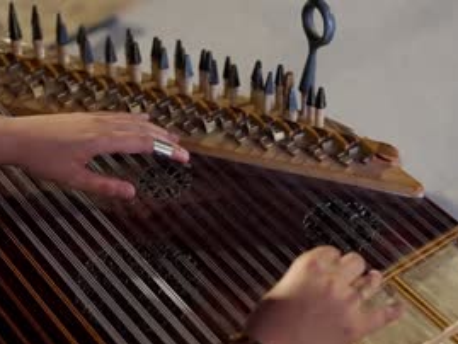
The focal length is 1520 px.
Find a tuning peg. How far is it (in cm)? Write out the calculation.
Location: (36, 33)
Edges: (33, 5), (40, 60)
Apparent size = √((40 − 33)² + (60 − 5)²) = 55 px
True size ≈ 5.2 cm
Depth = focal length × true size ÷ apparent size = 1520 × 5.2 ÷ 55 = 143.7 cm
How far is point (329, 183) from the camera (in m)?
1.372
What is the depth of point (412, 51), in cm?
195.8
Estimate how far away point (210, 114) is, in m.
1.405
